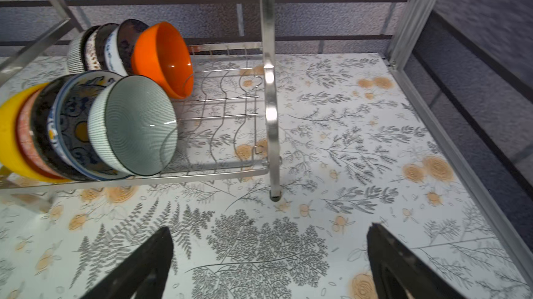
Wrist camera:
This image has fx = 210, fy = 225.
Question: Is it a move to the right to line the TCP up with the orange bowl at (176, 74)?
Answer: No.

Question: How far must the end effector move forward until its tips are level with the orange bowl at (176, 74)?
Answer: 29.2 centimeters.

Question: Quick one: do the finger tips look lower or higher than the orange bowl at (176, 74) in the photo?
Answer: Lower.

